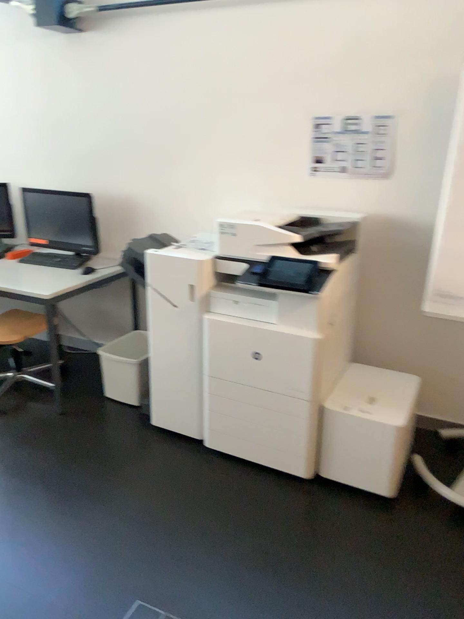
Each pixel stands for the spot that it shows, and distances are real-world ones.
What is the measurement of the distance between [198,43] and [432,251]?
5.56ft

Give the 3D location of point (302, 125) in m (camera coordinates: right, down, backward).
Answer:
(0.37, -0.93, -2.69)

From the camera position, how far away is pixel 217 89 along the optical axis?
2854mm

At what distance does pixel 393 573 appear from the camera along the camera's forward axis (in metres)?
1.94

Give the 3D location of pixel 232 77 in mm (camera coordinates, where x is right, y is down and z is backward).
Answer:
(5, -1228, -2795)

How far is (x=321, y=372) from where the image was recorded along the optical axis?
2.17 meters

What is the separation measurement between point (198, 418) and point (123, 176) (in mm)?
1646

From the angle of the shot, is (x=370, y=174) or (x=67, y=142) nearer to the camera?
(x=370, y=174)

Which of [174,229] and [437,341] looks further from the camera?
[174,229]

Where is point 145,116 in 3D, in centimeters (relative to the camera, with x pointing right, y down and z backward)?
(-52, -113, -311)

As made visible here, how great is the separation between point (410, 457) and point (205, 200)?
5.93 ft

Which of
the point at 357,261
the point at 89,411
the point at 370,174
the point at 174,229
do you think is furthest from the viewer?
the point at 174,229

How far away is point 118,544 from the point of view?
6.72ft

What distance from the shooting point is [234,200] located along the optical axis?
299 centimetres

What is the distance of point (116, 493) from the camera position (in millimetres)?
2330

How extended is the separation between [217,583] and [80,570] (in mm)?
519

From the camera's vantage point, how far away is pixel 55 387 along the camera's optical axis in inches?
115

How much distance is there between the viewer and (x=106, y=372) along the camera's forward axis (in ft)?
11.1

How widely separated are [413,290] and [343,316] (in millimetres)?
652

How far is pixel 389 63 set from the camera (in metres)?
2.42

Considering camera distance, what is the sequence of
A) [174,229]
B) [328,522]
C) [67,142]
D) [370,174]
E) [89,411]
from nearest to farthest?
1. [328,522]
2. [370,174]
3. [89,411]
4. [174,229]
5. [67,142]

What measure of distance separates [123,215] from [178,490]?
6.04ft

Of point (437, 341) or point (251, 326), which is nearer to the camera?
point (251, 326)
